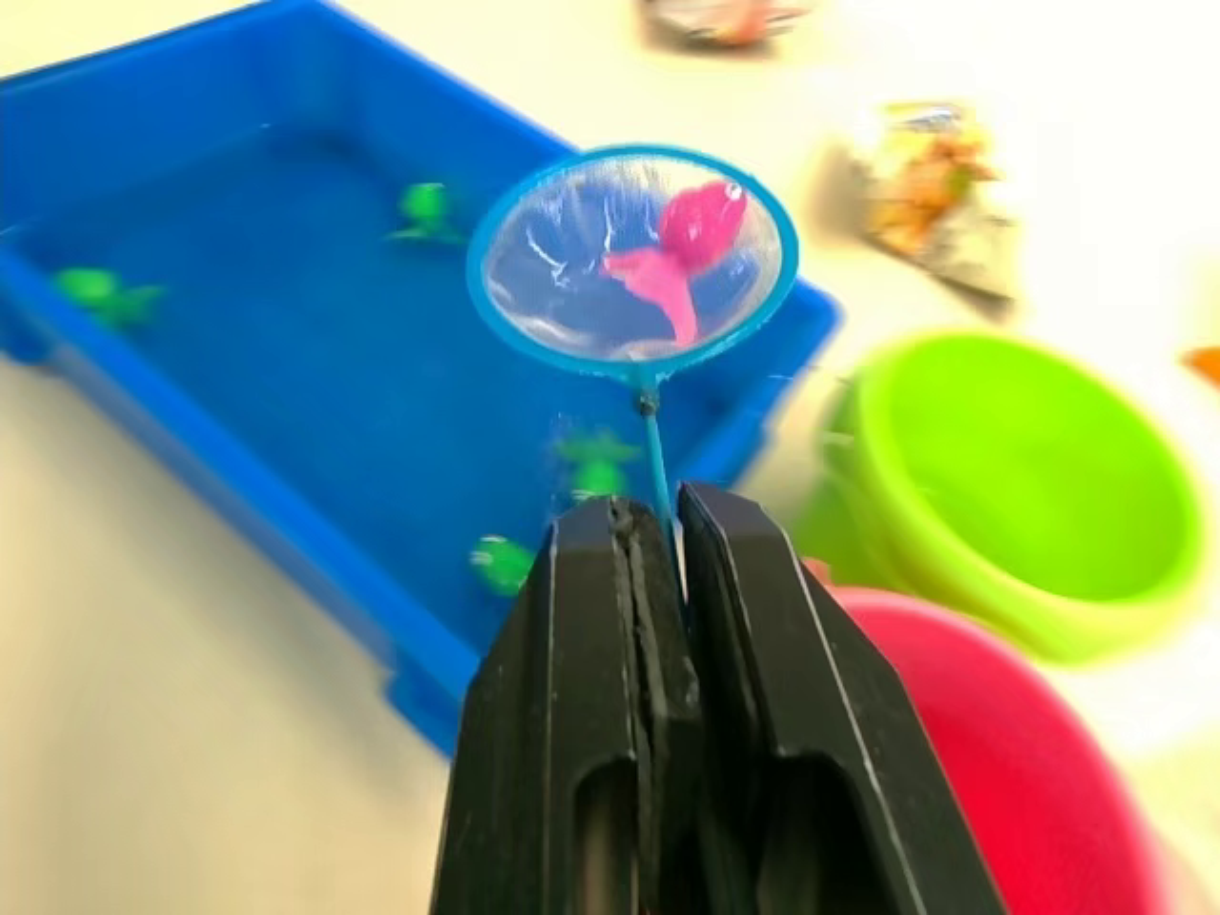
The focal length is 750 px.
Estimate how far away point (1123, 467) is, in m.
0.259
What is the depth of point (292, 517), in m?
0.211
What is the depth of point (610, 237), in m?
0.182
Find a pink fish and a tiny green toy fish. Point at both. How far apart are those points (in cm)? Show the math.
Pink fish: at (700, 220), depth ≈ 18.0 cm
Tiny green toy fish: at (502, 561), depth ≈ 25.8 cm
Gap in the image plane ≈ 11.1 cm
Depth gap = 25.8 - 18.0 = 7.8 cm
Straight-line distance = √(gap in the image plane² + depth gap²) = √(11.1² + 7.8²) = 13.6 cm
